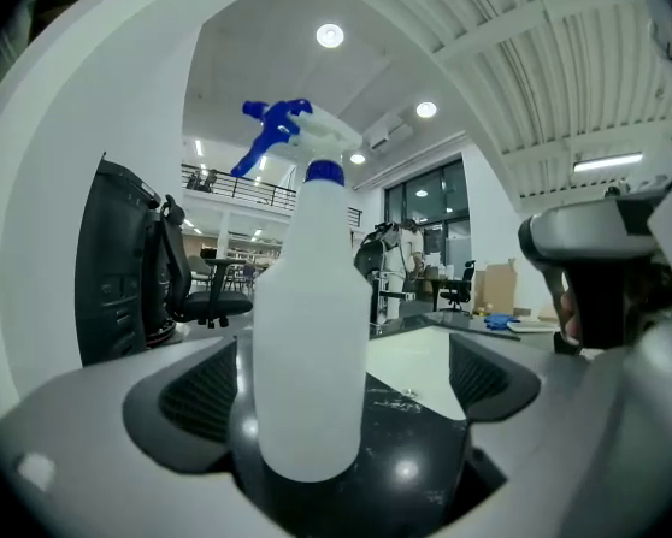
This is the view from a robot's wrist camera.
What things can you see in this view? I can see a white spray bottle with a blue trigger, black office chairs, a person, a cardboard box, windows, a balcony railing and ceiling lights.
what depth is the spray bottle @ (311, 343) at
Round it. 0.1 meters
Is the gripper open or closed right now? It looks open.
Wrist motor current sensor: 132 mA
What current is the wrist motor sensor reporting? The wrist motor sensor is reporting 132 mA.
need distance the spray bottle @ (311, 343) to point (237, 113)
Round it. 6.5 meters
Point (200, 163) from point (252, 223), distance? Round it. 4.0 meters
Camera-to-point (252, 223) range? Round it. 5.4 meters
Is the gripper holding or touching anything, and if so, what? Possibly the spray bottle between its jaws, but contact isn't clear.
